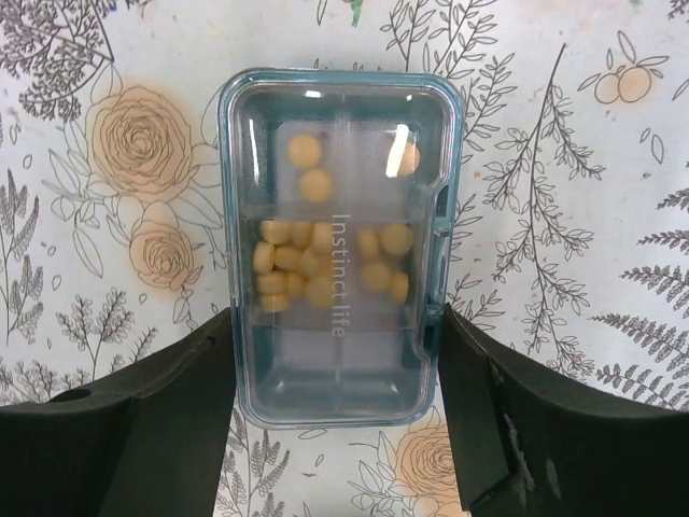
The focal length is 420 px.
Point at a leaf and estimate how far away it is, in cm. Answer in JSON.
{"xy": [84, 245], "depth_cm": 16.4}
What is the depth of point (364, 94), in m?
0.119
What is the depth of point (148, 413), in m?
0.072
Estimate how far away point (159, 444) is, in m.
0.077
